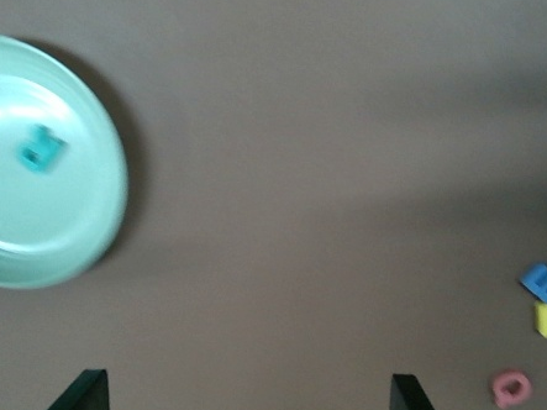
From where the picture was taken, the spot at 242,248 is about 41 cm away.
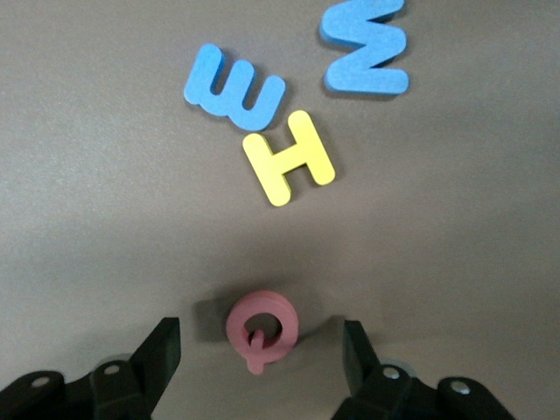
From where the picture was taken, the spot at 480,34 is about 13 cm away.
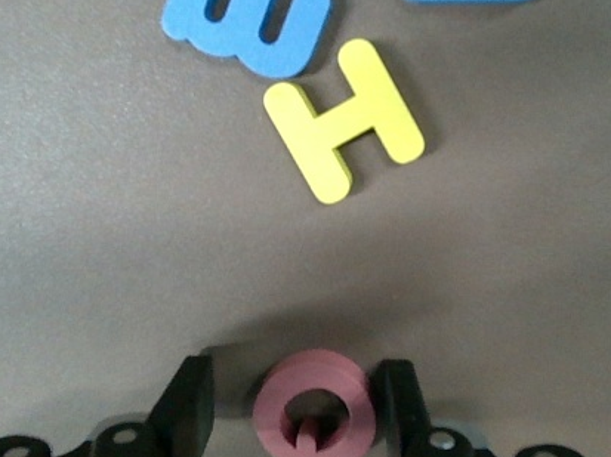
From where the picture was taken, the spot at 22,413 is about 17 cm away.
